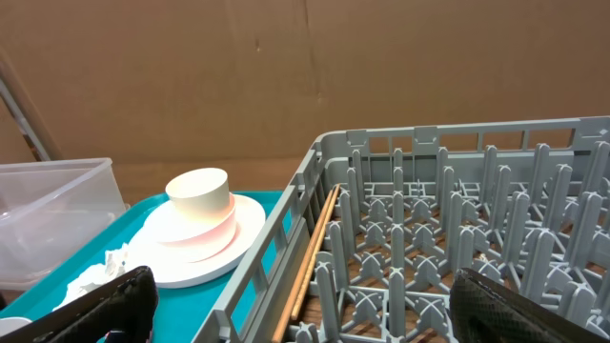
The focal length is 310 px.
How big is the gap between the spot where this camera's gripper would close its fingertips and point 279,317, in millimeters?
197

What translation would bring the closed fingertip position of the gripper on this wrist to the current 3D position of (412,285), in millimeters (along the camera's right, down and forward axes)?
(105, 75, 199)

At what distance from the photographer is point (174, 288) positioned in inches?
13.93

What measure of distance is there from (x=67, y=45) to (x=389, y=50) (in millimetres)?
713

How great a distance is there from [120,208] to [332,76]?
0.439 m

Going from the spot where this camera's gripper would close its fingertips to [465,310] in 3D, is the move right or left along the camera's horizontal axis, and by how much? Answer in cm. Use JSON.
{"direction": "right", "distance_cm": 4.6}

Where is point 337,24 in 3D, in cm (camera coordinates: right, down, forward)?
(6.1, -25.0, 52.8)

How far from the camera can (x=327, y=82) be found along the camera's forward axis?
579 millimetres

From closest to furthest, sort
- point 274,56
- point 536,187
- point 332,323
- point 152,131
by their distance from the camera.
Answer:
1. point 332,323
2. point 536,187
3. point 274,56
4. point 152,131

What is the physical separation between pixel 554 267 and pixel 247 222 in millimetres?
333

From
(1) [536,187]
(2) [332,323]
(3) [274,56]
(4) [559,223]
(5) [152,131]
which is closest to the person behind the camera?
(2) [332,323]

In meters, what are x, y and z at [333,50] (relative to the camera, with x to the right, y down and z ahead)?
(0.055, -0.214, 0.550)

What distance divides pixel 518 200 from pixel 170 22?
64.8cm

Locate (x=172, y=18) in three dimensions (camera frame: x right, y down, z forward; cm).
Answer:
(-25.5, -29.7, 60.2)

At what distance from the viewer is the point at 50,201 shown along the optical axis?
0.398 m

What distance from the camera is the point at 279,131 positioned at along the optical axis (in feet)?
2.140

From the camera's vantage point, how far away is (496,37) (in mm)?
479

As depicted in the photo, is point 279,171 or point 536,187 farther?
point 279,171

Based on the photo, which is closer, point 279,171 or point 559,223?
point 559,223

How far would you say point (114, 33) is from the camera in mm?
653

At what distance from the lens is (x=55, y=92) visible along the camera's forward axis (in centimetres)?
78.0

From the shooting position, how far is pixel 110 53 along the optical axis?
2.228 feet

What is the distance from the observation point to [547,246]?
223 millimetres

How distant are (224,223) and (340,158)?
0.639 ft

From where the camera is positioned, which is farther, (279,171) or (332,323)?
(279,171)

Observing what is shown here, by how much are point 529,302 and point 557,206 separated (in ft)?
1.088

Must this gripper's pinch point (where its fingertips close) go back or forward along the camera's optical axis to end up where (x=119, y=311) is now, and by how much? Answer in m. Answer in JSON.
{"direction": "back", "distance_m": 0.018}
